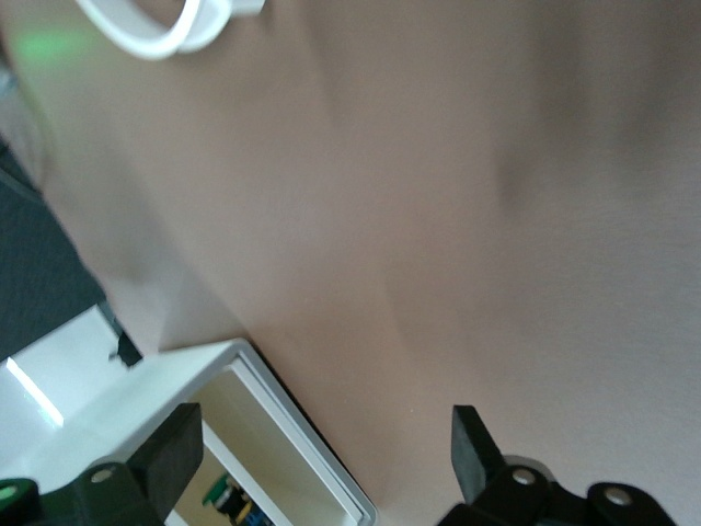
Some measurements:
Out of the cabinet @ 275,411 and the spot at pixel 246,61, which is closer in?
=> The spot at pixel 246,61
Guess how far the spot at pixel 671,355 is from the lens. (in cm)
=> 18 cm
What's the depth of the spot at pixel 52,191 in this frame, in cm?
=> 59 cm
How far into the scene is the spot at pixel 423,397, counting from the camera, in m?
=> 0.31 m
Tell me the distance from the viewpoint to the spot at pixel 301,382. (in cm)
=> 43 cm
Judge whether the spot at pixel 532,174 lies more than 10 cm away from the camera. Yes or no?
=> Yes
